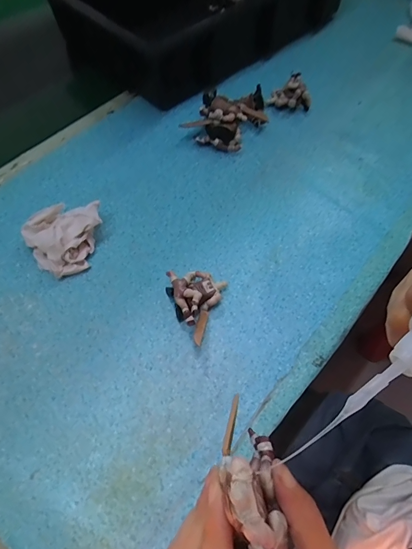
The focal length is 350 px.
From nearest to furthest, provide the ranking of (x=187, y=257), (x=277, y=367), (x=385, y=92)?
(x=277, y=367) < (x=187, y=257) < (x=385, y=92)

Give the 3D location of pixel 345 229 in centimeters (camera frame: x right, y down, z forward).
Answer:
(15.7, -5.1, 39.3)

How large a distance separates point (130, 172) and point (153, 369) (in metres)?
0.252

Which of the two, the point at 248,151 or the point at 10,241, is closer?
the point at 10,241

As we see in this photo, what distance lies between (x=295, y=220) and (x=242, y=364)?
0.174m

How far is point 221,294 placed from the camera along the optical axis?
1.198 feet

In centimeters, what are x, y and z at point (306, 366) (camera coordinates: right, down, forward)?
(9.6, 8.8, 33.0)

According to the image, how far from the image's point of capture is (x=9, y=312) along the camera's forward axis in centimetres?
34.8

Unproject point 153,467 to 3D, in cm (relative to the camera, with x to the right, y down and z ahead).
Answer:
(-4.3, 16.0, 28.8)

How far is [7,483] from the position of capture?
280mm

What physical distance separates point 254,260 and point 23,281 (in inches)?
9.75

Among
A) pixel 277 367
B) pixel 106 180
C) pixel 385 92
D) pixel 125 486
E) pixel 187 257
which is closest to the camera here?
pixel 125 486

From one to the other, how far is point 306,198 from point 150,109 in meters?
0.256

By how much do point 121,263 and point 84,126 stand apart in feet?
0.751

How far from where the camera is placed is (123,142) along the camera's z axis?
1.526ft

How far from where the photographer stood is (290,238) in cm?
38.6

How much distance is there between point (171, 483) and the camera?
28.3 cm

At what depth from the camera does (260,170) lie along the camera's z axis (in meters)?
0.448

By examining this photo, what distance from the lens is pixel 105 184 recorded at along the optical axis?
42.9 centimetres

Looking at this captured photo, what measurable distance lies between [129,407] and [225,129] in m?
0.342

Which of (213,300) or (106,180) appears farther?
(106,180)

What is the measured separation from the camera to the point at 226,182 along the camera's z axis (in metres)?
0.440
